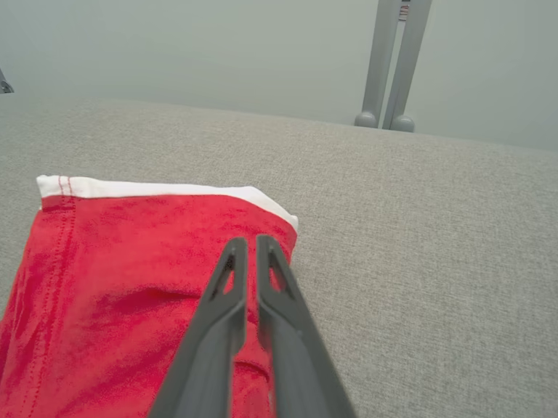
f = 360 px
From the lens, the point at (521, 256) is about 25.8 cm away.
From the lens, the point at (35, 411) is about 14.4 cm away.
From the lens, the point at (312, 81) is about 71.5 cm away.
From the lens, the point at (362, 90) is about 69.9 cm away.
From the lens, the point at (334, 239) is about 26.7 cm away.
From the lens, the point at (413, 406) is about 18.4 cm away.
The scene depth at the point at (362, 179) is 32.6 cm.
The Euclidean distance from the point at (362, 179) to the point at (312, 81) measures 44.8 cm.
